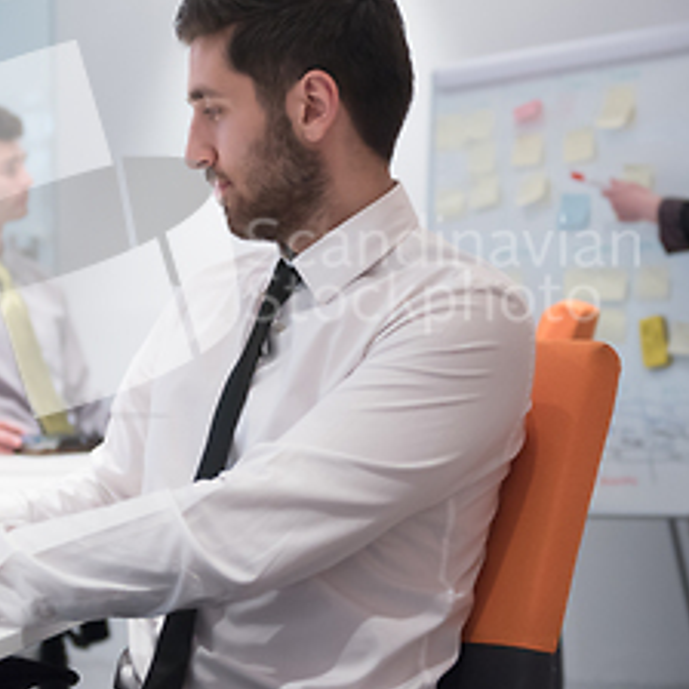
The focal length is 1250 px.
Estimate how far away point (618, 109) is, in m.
3.012
